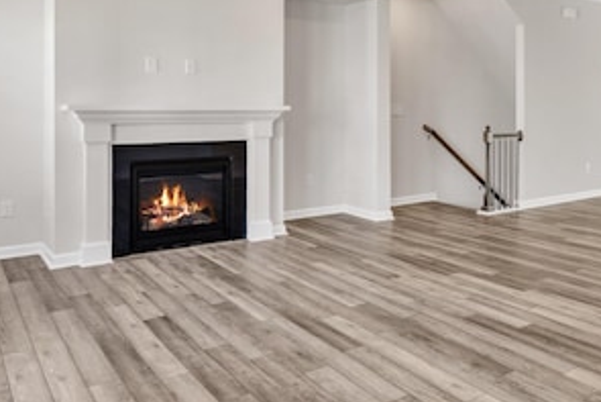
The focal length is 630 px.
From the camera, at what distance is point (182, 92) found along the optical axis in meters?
5.63

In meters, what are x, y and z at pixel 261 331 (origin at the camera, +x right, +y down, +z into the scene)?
(-0.18, 0.68, 3.60)

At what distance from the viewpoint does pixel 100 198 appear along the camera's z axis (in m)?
5.33

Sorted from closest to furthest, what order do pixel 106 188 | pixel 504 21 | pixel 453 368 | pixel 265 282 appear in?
pixel 453 368 < pixel 265 282 < pixel 106 188 < pixel 504 21

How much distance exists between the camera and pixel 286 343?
11.1 ft

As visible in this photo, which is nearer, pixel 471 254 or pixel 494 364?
pixel 494 364

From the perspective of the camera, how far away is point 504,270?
14.9 ft

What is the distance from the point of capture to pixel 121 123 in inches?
209

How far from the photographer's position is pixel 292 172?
22.7 feet

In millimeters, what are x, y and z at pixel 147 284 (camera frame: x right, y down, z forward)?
(-988, 540, 4690)

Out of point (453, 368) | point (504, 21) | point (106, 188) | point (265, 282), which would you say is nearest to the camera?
point (453, 368)

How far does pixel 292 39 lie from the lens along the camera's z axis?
263 inches

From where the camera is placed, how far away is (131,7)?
5.34 meters

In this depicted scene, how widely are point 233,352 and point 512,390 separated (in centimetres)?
139

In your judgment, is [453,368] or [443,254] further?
[443,254]

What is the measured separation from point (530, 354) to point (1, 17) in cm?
479

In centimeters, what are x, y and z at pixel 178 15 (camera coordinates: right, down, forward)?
(-101, -160, 552)

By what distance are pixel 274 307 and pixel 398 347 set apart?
1.01 meters

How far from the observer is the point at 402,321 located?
3590 millimetres

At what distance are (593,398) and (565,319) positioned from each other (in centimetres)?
98

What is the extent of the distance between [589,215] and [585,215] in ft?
0.15

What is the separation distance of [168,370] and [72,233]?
8.22 ft

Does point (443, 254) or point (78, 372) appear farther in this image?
point (443, 254)
